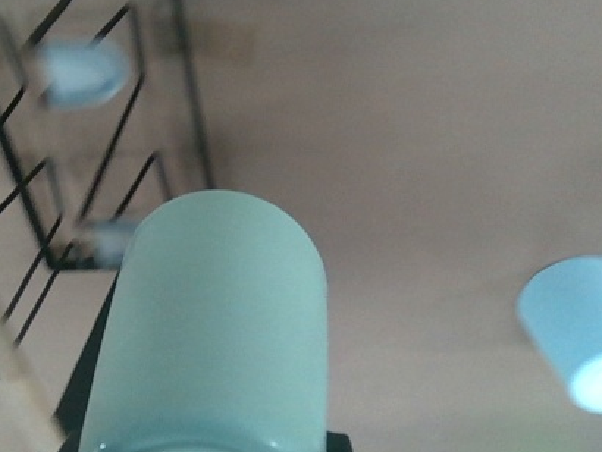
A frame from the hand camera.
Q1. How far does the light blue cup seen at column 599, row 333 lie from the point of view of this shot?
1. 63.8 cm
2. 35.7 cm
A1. 2

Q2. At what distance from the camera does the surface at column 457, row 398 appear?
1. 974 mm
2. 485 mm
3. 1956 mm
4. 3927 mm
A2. 2

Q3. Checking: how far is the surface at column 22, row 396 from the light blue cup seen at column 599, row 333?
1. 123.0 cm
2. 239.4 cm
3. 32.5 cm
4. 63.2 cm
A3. 3

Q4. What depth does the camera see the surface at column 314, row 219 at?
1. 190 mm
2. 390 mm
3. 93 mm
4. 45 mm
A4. 2

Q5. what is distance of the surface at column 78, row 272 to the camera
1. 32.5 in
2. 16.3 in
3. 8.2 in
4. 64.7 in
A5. 2

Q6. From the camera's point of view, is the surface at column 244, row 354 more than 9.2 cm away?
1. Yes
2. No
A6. 1

